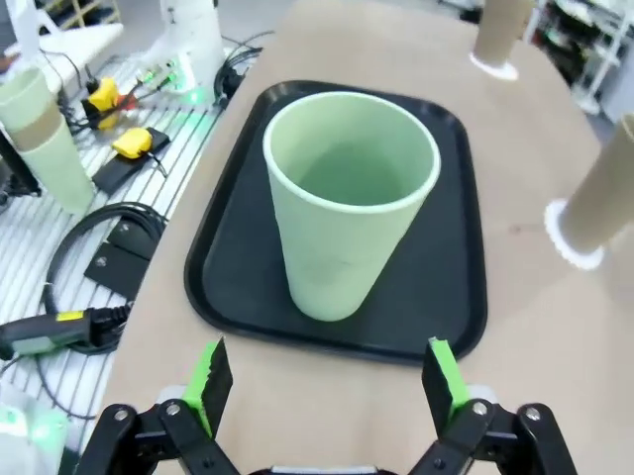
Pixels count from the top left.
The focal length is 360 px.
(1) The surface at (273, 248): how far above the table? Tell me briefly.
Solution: It's 0.0cm up.
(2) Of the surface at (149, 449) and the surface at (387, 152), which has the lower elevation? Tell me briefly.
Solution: The surface at (387, 152) is lower.
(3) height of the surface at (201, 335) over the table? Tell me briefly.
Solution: It's 0.0cm up.
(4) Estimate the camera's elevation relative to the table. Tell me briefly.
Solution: The camera is at 27.7cm.
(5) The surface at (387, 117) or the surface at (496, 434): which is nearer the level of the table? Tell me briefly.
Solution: It's the surface at (387, 117).
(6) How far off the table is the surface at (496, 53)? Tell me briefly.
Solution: Its height is 3.5cm.
